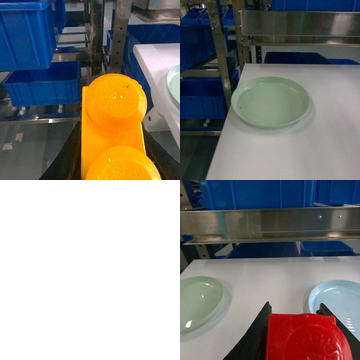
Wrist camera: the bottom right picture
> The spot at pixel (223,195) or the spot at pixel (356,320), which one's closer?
The spot at pixel (356,320)
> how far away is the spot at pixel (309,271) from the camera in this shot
48 cm
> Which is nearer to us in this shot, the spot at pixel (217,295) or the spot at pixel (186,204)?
The spot at pixel (217,295)
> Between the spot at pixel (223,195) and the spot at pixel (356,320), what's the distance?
47 cm
